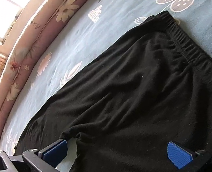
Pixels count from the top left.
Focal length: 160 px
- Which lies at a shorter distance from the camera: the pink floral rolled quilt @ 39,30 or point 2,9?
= pink floral rolled quilt @ 39,30
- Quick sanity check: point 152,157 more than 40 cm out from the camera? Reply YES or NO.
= NO.
